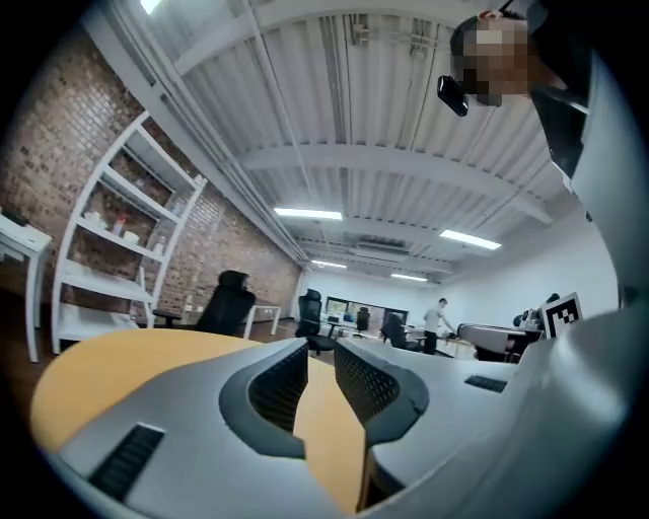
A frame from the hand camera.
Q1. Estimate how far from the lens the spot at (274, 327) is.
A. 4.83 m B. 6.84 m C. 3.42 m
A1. C. 3.42 m

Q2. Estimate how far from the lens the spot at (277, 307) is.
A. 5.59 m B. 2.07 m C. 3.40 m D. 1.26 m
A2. C. 3.40 m

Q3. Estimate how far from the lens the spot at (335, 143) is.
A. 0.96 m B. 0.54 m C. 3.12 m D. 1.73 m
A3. D. 1.73 m

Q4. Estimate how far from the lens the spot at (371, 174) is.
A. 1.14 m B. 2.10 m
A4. B. 2.10 m

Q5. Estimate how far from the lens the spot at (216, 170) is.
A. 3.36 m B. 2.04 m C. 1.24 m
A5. B. 2.04 m

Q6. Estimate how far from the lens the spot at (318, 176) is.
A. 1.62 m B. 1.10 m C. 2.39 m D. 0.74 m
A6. C. 2.39 m

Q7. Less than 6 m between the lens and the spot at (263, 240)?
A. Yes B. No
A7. A. Yes

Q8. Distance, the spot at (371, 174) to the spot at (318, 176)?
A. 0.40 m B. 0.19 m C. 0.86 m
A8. C. 0.86 m

